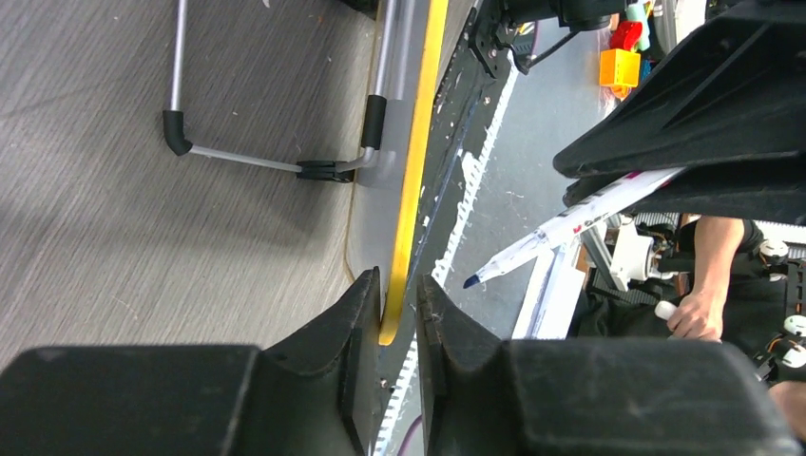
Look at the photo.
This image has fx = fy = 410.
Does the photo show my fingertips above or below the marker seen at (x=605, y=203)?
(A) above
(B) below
(B) below
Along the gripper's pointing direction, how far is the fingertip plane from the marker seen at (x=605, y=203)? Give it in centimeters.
2.0 cm.
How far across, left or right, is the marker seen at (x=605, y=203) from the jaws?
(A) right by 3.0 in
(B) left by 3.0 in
(A) right by 3.0 in
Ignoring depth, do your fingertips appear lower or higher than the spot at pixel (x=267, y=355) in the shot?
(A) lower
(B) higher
(B) higher
